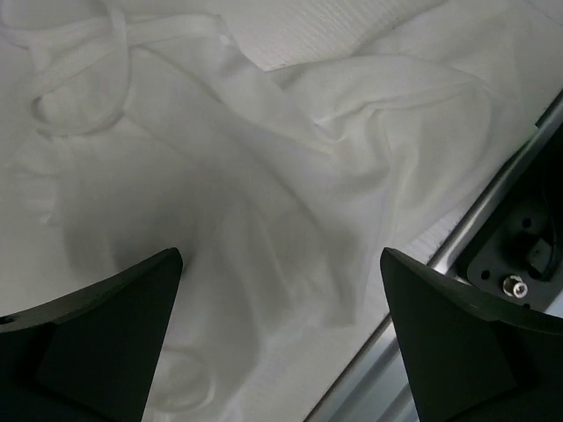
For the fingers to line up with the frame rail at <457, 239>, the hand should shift 11 cm to the right.
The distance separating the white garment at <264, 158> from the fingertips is 6 cm.
